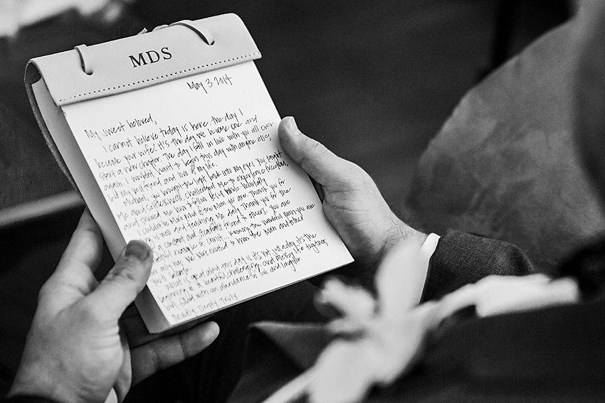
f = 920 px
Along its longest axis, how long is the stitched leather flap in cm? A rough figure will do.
14 cm

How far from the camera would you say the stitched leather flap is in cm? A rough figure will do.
57 cm

